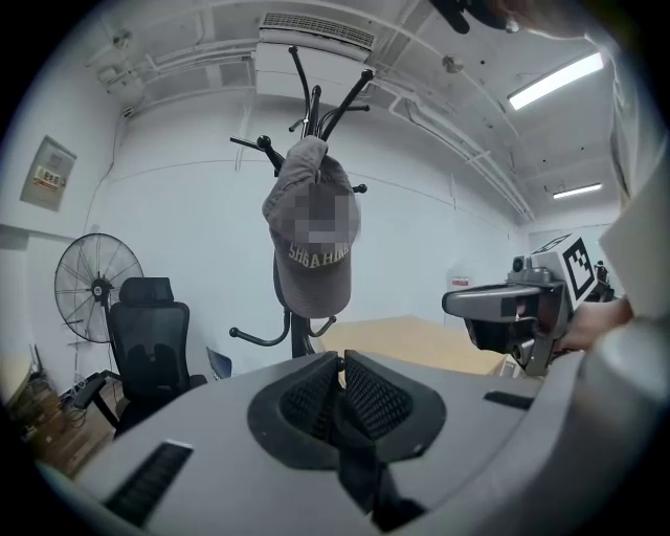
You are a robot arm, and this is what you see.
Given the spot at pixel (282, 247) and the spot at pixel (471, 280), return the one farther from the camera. The spot at pixel (471, 280).
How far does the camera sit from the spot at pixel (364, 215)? 1.40 m.
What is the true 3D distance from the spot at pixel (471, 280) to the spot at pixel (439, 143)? 1.90 m.
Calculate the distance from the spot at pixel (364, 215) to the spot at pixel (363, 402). 1.46 m.
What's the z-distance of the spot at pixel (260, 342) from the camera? 0.29 m.
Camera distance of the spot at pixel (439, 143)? 1.64 m.
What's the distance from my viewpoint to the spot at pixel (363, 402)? 0.08 m.
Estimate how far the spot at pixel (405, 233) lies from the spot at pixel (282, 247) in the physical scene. 1.57 m.
